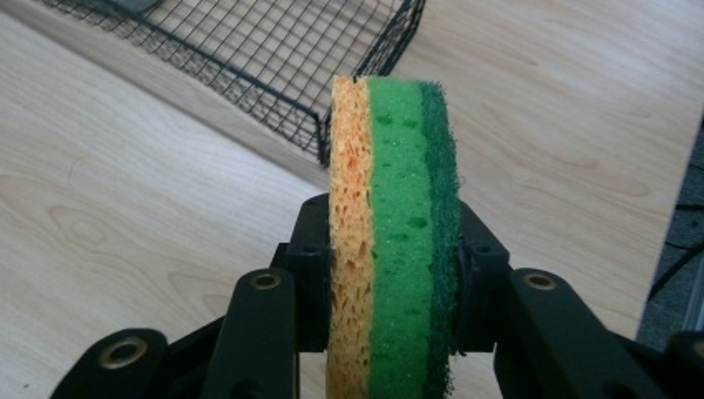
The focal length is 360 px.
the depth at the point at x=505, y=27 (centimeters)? ~30.3 cm
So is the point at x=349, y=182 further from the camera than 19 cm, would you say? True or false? false
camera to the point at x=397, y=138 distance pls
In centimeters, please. ~7.7 cm
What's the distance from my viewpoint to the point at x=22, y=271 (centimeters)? ~23.8 cm
